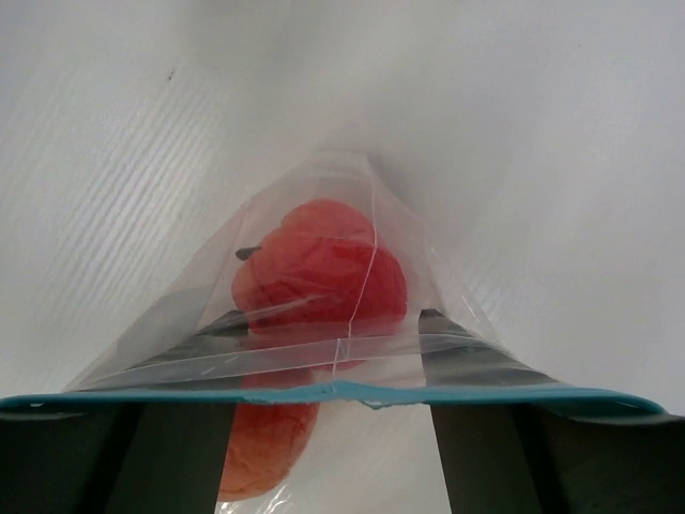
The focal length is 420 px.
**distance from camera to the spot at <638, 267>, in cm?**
19.9 cm

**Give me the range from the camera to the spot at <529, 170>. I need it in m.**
0.196 m

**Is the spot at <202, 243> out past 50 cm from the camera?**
nope

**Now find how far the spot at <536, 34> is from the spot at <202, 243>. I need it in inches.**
7.3 in

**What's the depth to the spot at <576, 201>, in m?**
0.197 m

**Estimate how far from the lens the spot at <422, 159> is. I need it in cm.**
19.7 cm

